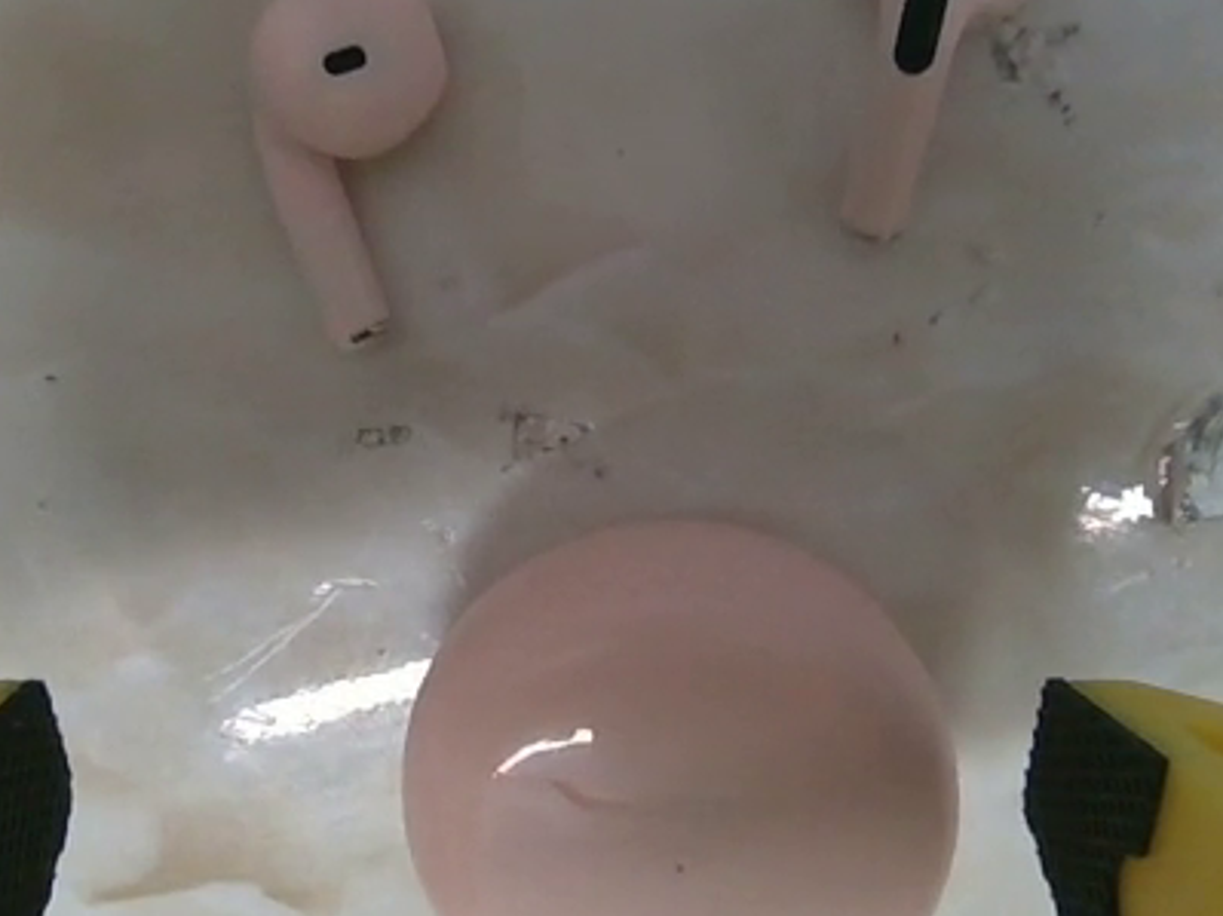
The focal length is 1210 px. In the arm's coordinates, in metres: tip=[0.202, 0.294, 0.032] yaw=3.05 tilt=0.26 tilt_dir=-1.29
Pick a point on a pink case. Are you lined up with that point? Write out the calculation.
Pink case: pixel (681, 764)
Where the gripper would land: (562, 664)
Gap right in the picture ~ 0.010 m
Gap up in the picture ~ -0.007 m
Picture right, in the arm's axes = (cos(yaw), sin(yaw)) = (cos(3.05), sin(3.05)) = (-0.996, 0.091)
Picture up, in the arm's axes = (-sin(yaw), cos(yaw)) = (-0.091, -0.996)
Move = gap right * picture right + gap up * picture up = 0.010 * (-0.996, 0.091) + (-0.007) * (-0.091, -0.996) = (-0.009, 0.008) m
New position = tip + move = (0.202, 0.294) + (-0.009, 0.008) = (0.193, 0.302) m
Length of the move = sqrt((-0.009)**2 + 0.008**2) = 0.012 m
Lined up (within 0.02 m)? 0.012 < 0.02, so yes
